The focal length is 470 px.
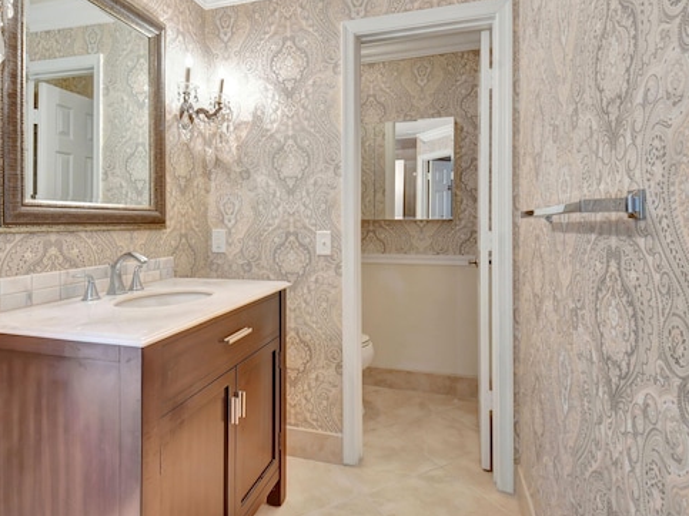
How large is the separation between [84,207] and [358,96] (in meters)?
1.33

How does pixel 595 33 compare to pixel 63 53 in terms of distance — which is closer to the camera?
pixel 595 33

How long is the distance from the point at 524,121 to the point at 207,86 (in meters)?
1.54

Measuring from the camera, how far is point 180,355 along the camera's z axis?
3.80ft

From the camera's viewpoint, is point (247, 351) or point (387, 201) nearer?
point (247, 351)

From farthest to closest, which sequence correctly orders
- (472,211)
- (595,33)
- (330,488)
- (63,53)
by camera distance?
(472,211) > (330,488) > (63,53) > (595,33)

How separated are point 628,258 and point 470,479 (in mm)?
1688

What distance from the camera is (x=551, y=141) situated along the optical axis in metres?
1.44

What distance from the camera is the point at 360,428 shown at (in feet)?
7.55

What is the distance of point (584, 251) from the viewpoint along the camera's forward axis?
107cm

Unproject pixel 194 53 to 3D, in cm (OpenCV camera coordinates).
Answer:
(-75, -102, 230)

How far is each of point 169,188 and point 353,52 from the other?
42.1 inches

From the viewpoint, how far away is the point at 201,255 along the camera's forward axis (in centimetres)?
237

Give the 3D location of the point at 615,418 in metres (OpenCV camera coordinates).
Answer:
(0.49, 0.29, 0.87)

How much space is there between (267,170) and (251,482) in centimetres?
143

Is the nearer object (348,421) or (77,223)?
(77,223)

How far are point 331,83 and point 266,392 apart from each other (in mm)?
1442

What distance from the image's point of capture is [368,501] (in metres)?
1.96

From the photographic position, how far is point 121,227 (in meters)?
1.80

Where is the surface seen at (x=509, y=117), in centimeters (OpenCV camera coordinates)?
(70, -60, 207)

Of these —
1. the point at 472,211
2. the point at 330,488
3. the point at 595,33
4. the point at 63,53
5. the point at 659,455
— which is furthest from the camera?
the point at 472,211

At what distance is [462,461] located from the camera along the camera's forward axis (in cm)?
233

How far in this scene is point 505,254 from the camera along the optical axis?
2.08 m
